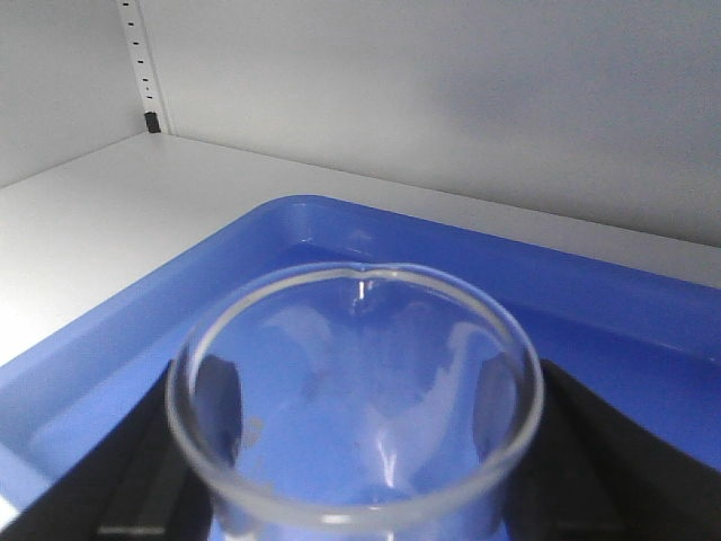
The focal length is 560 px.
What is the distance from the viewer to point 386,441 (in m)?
0.12

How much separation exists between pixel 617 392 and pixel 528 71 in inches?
9.39

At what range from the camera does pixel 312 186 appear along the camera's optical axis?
1.655 feet

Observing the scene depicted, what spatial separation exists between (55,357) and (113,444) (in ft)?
0.76

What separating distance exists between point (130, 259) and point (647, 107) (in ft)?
1.25

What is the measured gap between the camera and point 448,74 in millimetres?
440

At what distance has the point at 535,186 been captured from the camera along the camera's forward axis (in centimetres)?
44.4

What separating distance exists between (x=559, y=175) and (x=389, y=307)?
0.35 meters

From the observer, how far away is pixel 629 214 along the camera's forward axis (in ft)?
1.37

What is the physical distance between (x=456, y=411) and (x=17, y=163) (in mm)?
581

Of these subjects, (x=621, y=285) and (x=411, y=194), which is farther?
(x=411, y=194)

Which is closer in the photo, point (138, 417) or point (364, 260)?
point (138, 417)

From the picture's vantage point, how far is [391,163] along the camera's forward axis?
1.664ft

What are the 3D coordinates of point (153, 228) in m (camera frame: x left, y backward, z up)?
(0.168, -0.457, 0.019)

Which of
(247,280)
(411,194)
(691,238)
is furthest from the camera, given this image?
(411,194)

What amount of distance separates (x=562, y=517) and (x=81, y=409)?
27.2cm

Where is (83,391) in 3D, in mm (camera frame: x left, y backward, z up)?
(142, -290, -73)

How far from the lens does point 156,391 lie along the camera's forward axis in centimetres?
9.3

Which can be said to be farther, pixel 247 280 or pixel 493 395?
pixel 247 280

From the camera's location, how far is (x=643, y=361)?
0.29 m

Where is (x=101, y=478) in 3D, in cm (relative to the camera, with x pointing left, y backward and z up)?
(3.4, -7.5, -3.0)

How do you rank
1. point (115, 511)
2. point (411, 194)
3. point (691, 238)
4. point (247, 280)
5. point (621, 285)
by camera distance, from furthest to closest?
point (411, 194) > point (691, 238) > point (247, 280) > point (621, 285) > point (115, 511)

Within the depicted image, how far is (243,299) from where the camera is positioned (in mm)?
113
